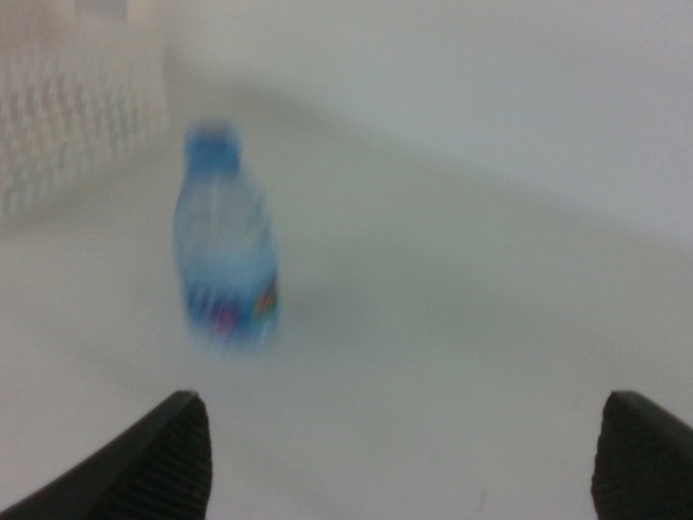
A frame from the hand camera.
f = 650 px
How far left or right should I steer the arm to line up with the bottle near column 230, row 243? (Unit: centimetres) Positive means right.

-9.0

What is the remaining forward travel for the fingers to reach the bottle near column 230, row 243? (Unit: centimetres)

26.8

